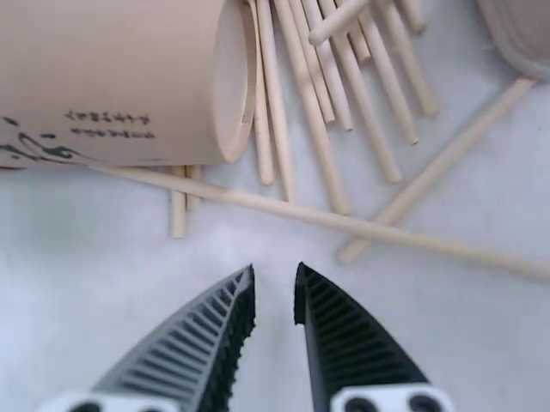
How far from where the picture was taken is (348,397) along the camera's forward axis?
7.3cm

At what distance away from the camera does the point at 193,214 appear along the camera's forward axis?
18.1cm

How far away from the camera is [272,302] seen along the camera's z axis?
17.3 centimetres

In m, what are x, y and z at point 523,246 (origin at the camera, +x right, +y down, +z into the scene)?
(0.108, 0.019, 0.165)

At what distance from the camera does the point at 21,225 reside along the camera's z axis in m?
0.18

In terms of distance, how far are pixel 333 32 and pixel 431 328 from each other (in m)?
0.13

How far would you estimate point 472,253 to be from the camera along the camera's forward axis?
0.16 metres

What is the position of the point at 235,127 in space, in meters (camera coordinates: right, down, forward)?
(-0.012, -0.029, 0.155)

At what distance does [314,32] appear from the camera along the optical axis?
0.16 m

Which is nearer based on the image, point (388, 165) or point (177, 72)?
point (177, 72)

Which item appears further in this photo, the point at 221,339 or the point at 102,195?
the point at 102,195

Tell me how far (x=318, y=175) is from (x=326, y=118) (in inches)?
1.01

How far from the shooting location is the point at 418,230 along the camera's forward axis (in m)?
0.17

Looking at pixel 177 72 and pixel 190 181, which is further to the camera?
pixel 190 181

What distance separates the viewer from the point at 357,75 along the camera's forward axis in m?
0.17

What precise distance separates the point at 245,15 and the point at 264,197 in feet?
0.24
